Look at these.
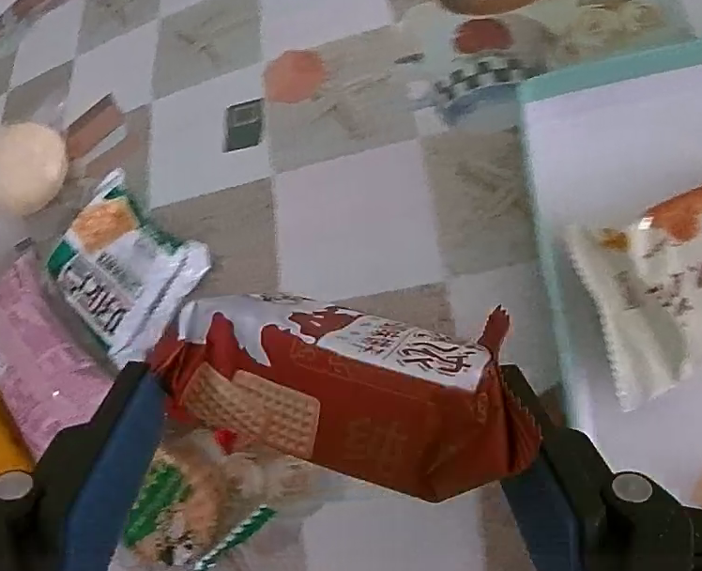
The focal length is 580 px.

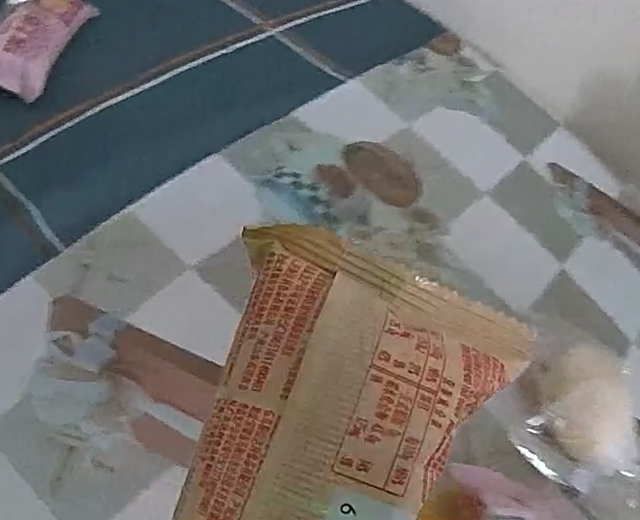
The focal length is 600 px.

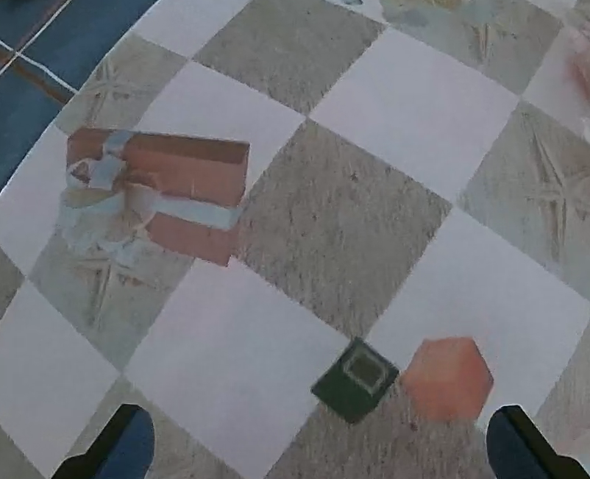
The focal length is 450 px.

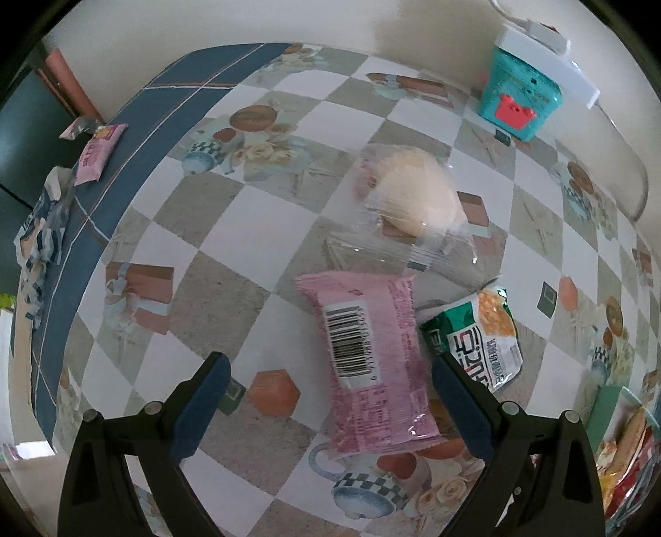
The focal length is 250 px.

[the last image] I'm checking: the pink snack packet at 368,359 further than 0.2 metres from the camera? no
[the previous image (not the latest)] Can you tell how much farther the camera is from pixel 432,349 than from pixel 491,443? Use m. 0.044 metres
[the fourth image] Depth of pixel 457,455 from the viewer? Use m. 0.120 metres
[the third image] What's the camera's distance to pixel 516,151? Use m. 0.156 metres
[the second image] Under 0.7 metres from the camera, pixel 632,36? yes
